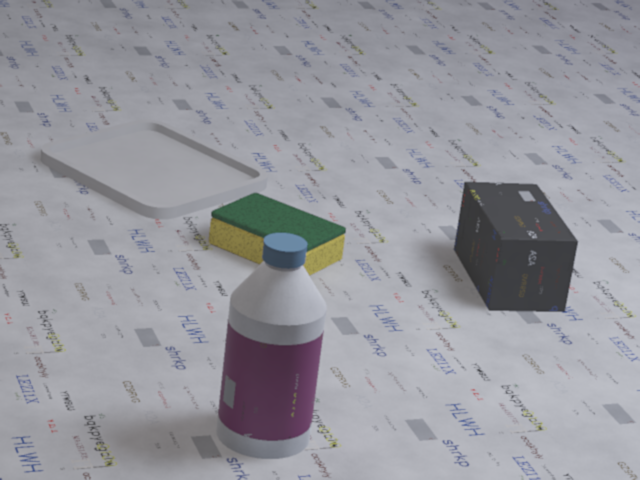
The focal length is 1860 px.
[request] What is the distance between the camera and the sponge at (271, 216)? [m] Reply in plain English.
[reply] Measured from the camera, the sponge at (271, 216) is 1.61 m away.
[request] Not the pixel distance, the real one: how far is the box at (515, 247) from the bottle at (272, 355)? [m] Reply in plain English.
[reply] Straight-line distance, the box at (515, 247) to the bottle at (272, 355): 0.34 m.
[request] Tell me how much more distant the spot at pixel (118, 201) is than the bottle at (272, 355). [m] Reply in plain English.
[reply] In this image, the spot at pixel (118, 201) is behind the bottle at (272, 355) by roughly 0.41 m.
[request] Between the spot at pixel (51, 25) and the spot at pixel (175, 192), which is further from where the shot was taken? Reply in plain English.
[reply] Comparing the spot at pixel (51, 25) and the spot at pixel (175, 192), the more distant object is the spot at pixel (51, 25).
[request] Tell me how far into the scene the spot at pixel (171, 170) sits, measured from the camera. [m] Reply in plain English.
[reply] From the lens, the spot at pixel (171, 170) is about 1.75 m away.
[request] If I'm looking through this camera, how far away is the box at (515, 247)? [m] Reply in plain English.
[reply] The box at (515, 247) sits 1.54 m from the camera.
